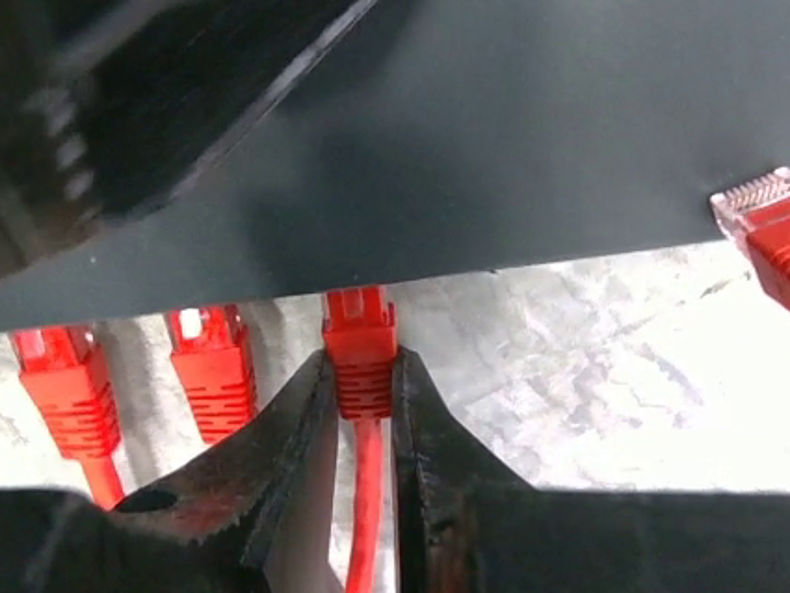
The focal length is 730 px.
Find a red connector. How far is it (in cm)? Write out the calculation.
Position in the image: (212, 346)
Edge pixels: (180, 379), (253, 368)
Apparent size = sqrt((253 - 180)**2 + (379 - 368)**2) = 74 px
True size ~ 1.4 cm
Depth = focal length * true size / apparent size = 730 * 1.4 / 74 = 13.8 cm
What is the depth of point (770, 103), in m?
0.108
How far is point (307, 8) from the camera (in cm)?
6.7
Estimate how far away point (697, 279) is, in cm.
14.6
